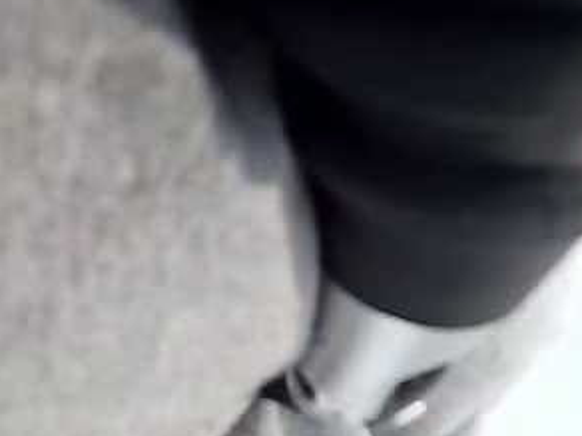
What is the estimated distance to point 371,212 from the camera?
66mm

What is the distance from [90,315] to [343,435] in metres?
0.05

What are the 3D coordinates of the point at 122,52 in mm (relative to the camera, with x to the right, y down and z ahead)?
(-16, -16, 56)

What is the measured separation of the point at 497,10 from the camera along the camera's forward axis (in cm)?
5.4

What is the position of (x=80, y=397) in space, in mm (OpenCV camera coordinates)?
(-22, 19, 60)

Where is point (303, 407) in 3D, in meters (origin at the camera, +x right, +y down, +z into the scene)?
(0.002, 0.028, 0.090)

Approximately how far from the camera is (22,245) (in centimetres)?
5.3

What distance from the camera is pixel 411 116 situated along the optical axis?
0.186 ft

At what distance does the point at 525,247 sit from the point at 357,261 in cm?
1.8

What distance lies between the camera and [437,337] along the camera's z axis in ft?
0.25

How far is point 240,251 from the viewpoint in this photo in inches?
2.74

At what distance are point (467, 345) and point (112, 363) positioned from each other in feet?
0.14

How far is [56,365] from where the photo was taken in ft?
0.19

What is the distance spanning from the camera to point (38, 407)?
5.7cm

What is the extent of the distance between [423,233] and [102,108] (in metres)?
0.03

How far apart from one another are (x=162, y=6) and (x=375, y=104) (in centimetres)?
2.2

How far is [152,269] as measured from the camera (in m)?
0.06
